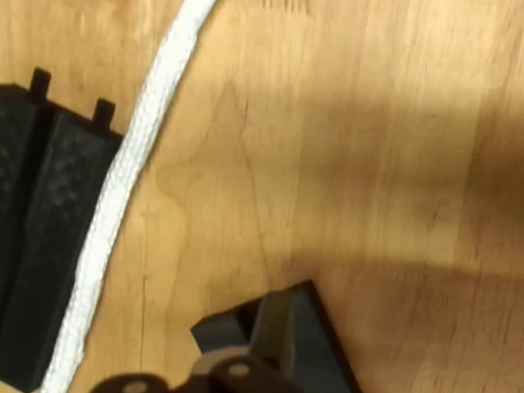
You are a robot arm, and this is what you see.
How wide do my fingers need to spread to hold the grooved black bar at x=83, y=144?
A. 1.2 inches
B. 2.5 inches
A. 1.2 inches
